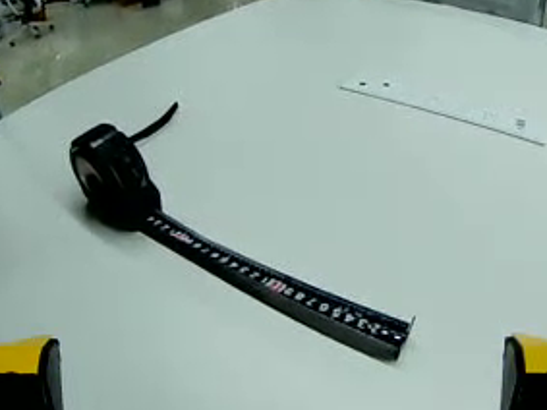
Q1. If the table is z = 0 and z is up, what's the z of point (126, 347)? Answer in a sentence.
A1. It's 0.0 inches up.

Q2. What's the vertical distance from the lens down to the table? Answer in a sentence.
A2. It's 9.9 inches up.

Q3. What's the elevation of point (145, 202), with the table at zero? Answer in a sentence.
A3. Its height is 0.9 inches.

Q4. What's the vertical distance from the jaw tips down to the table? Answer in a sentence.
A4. The drop is 5.1 inches.

